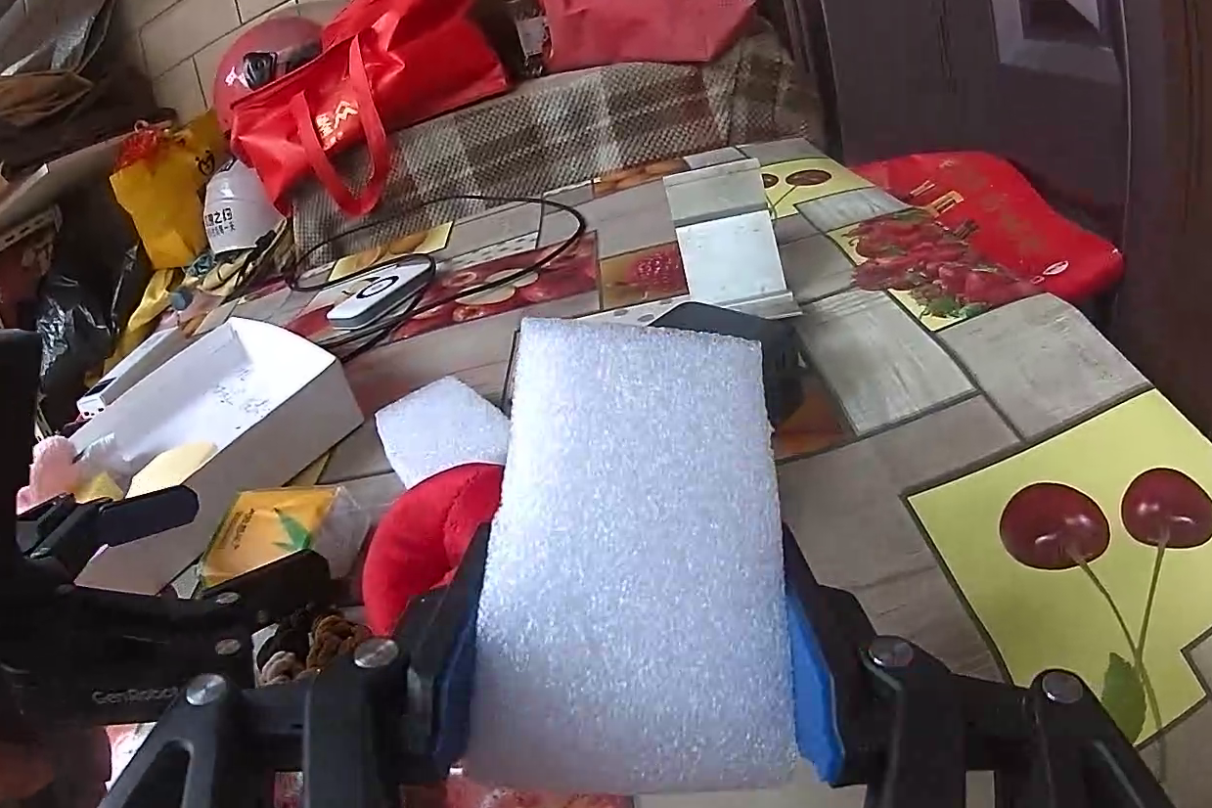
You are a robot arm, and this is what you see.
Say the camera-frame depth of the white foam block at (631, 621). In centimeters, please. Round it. 9 cm
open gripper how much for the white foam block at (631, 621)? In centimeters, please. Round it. 5 cm
